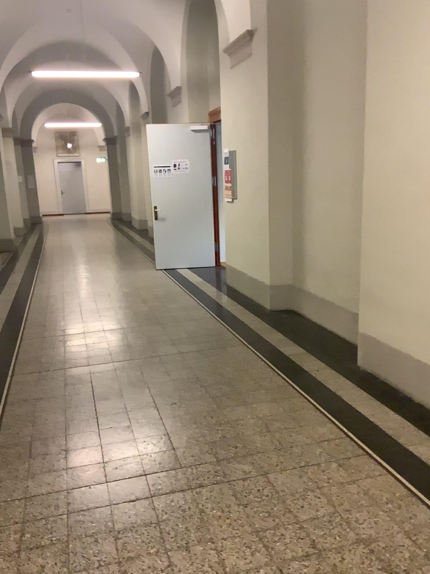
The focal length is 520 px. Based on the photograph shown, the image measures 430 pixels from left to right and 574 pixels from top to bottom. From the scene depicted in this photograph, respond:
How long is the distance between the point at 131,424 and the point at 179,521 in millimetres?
1029

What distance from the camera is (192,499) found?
2.50 metres

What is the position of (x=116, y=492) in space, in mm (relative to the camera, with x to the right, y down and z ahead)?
(-491, 1024, 2570)

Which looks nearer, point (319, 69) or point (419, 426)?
point (419, 426)

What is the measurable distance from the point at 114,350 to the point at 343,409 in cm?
218

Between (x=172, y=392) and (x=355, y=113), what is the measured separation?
2.75 m

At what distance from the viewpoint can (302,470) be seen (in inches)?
107

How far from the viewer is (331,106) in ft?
15.3

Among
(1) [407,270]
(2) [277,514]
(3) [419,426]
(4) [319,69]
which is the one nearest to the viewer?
(2) [277,514]

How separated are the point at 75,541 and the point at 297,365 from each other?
93.8 inches

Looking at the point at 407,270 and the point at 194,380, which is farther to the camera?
the point at 194,380

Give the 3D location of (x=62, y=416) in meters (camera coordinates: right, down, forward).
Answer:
(-1.01, 0.86, 3.41)

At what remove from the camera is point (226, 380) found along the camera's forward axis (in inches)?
155

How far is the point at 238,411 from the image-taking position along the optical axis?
3415mm

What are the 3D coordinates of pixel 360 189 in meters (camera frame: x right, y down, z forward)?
(1.18, -0.79, 4.21)

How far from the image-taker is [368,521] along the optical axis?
231 cm

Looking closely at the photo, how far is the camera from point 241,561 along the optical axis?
2.11 meters

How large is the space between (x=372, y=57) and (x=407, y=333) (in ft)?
6.31

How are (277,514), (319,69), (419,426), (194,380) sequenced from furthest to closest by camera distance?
(319,69) → (194,380) → (419,426) → (277,514)

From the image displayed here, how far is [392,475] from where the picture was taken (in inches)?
104

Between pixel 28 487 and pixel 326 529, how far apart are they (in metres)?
1.49

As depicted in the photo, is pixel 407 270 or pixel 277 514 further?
pixel 407 270

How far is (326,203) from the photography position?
496cm
